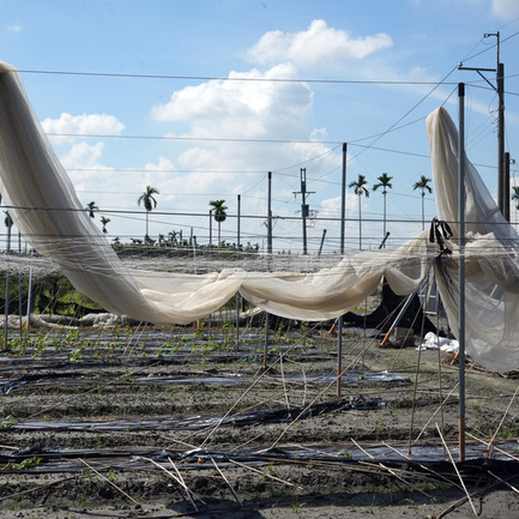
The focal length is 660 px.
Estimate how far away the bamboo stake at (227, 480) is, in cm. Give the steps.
Edge pixels: (211, 457), (242, 505)
True size ≈ 47.3 cm
Apparent size = √((242 − 211)² + (505 − 457)²) = 57 px
Distance from the camera = focal length × true size / apparent size = 660 × 47.3 / 57 = 547.7 cm
